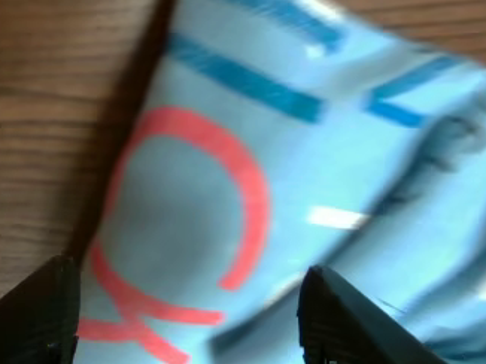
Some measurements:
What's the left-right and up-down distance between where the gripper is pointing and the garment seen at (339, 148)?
Right: 4.3 cm, up: 0.1 cm.

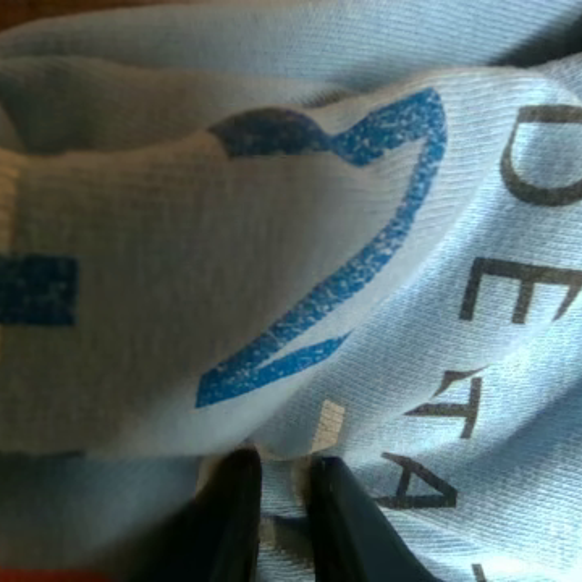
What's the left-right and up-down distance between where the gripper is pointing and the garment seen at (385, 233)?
Right: 1.6 cm, up: 4.4 cm.

